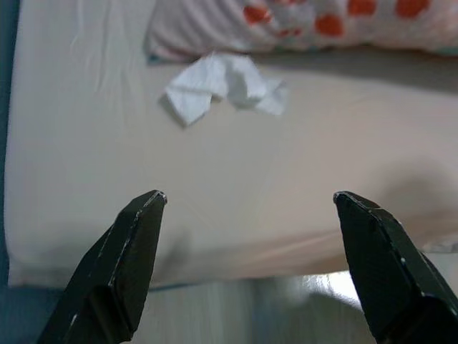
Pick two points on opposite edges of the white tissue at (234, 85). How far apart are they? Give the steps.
Actual size ≈ 13.5 cm
Edge pixels: (165, 92), (281, 81)
Size in pixels = √((281 − 165)² + (92 − 81)²) = 117 px
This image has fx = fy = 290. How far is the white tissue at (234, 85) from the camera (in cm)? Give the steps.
Distance = focal length × actual size ÷ size in pixels = 290 × 13.5 ÷ 117 = 33.5 cm
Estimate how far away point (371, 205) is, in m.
0.093
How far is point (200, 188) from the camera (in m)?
0.316
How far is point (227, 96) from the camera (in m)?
0.339
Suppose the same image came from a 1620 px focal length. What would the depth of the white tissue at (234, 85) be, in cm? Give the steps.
Distance = focal length × actual size ÷ size in pixels = 1620 × 13.5 ÷ 117 = 186.9 cm
